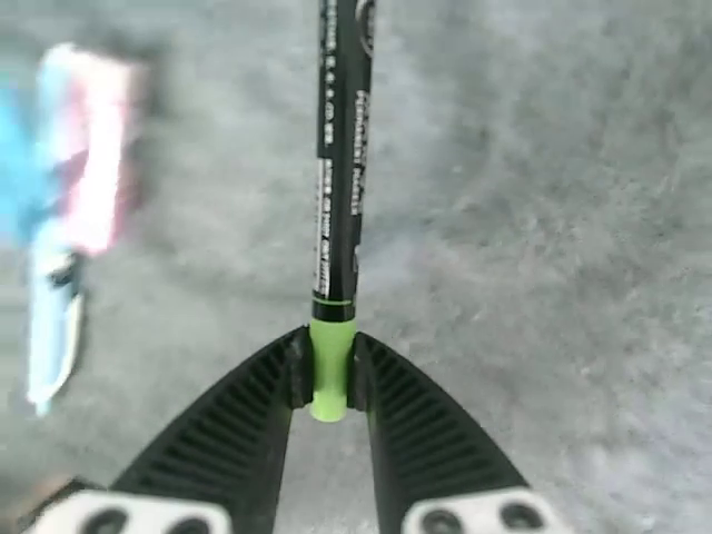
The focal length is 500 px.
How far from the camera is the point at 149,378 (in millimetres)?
214

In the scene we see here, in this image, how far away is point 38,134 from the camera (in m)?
0.167

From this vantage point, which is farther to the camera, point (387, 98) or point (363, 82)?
point (387, 98)

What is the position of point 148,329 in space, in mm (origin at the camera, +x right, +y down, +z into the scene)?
(-88, 25, 204)

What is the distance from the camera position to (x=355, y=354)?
0.125m

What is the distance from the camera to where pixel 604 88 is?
153 mm

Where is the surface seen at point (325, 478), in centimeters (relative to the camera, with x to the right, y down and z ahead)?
(-1.8, 9.3, 22.2)

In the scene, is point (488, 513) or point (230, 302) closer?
point (488, 513)

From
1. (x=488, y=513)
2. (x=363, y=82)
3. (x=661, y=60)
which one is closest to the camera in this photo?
(x=488, y=513)

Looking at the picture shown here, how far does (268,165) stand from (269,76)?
0.029 meters

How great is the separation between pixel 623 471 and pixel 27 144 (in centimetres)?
26.4

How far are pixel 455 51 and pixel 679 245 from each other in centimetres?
10.1

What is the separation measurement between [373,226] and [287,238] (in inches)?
1.26

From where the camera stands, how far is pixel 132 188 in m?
0.178

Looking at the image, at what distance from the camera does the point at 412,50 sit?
152 mm

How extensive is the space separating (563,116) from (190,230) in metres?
0.133

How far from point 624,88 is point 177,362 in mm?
192

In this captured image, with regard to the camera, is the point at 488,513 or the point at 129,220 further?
the point at 129,220

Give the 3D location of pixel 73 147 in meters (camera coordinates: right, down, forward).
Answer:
(-0.095, -0.039, 0.164)

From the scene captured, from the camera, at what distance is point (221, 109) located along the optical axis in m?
0.165

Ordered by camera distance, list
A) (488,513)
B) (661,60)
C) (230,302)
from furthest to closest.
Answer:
(230,302) > (661,60) > (488,513)

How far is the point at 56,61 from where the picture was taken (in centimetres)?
15.6

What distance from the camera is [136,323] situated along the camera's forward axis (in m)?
0.203
